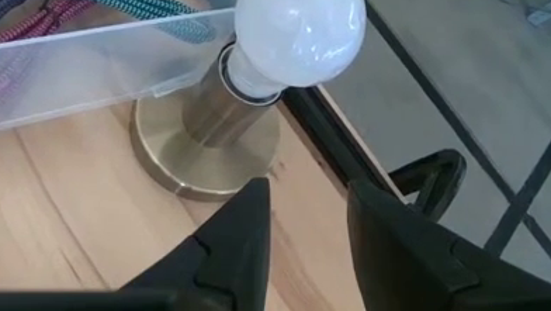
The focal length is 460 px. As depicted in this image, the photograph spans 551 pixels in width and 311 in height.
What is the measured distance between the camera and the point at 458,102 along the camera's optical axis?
6.431 feet

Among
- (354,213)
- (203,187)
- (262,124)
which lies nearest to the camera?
(354,213)

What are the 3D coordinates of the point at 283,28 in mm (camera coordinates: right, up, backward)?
(3, 52, -187)

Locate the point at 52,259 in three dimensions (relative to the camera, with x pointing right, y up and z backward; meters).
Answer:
(-0.114, -0.053, -0.236)

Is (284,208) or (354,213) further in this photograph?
(284,208)

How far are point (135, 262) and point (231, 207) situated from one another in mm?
187

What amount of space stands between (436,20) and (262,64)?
216.0cm

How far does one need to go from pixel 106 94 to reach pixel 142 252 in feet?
0.298

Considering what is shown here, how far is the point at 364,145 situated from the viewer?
356mm

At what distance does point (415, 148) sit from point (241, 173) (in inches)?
59.51

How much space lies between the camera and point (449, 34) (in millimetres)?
2126

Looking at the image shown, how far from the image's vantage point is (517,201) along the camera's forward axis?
1895mm

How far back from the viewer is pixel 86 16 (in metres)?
0.282

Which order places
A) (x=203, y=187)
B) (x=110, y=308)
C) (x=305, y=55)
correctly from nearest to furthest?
(x=110, y=308) → (x=305, y=55) → (x=203, y=187)

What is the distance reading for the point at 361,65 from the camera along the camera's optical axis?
5.708 ft

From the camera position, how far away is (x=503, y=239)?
176.6 centimetres

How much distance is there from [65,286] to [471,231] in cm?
167.5

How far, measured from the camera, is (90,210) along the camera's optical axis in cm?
25.3

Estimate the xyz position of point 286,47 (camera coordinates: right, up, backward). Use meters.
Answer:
(0.004, 0.045, -0.189)

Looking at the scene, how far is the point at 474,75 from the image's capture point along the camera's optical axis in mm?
2100

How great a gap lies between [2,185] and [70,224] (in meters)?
0.040

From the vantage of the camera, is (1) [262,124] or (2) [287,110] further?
(2) [287,110]

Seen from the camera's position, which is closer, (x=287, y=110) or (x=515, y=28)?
(x=287, y=110)
